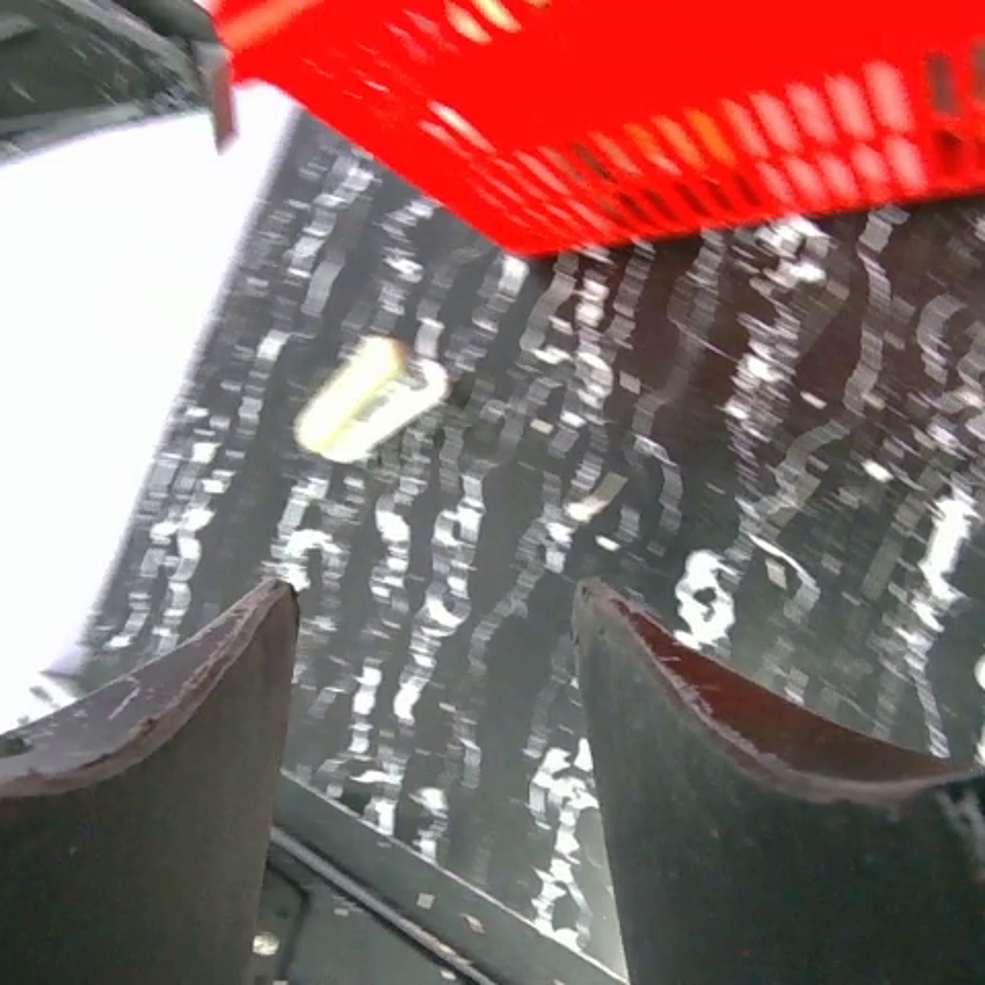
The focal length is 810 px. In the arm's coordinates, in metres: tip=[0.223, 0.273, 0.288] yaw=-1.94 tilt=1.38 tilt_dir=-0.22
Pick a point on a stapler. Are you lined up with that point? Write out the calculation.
Stapler: at (372, 395)
Where the gripper would land if it went straight down: (837, 765)
Gap right in the image ≈ -0.221 m
Gap up in the image ≈ 0.247 m
Image right, in the arm's axes = (cos(yaw), sin(yaw)) = (cos(-1.94), sin(-1.94)) = (-0.361, -0.933)
Image up, in the arm's axes = (-sin(yaw), cos(yaw)) = (0.933, -0.361)
Move = gap right × image right + gap up × image up = -0.221 × (-0.361, -0.933) + 0.247 × (0.933, -0.361) = (0.310, 0.117) m
Target = tip + move = (0.223, 0.273) + (0.310, 0.117) = (0.533, 0.390) m
Distance to move = √(0.310² + 0.117²) = 0.331 m
Lined up (within 0.02 m)? 0.331 ≥ 0.02, so no
